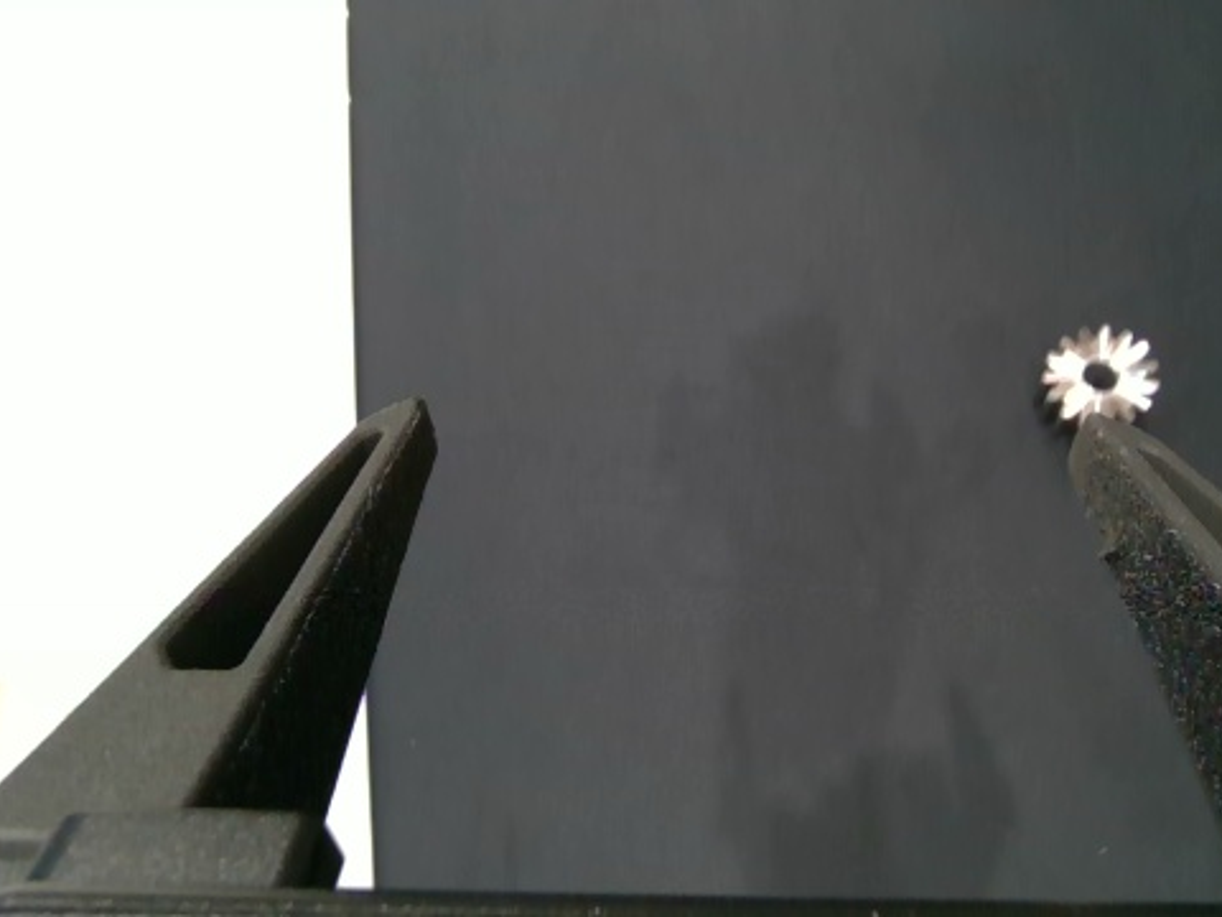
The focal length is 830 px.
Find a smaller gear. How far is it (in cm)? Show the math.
Pixel: (1101, 380)
Opposite edges: (1042, 377), (1154, 372)
Apparent size = √((1154 - 1042)² + (377 - 372)²) = 112 px
Actual size ≈ 5.0 cm
Depth = focal length · actual size / apparent size = 830 · 5.0 / 112 = 37.1 cm
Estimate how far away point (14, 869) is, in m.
0.063
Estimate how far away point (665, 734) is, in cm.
41.3
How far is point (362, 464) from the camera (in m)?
0.107
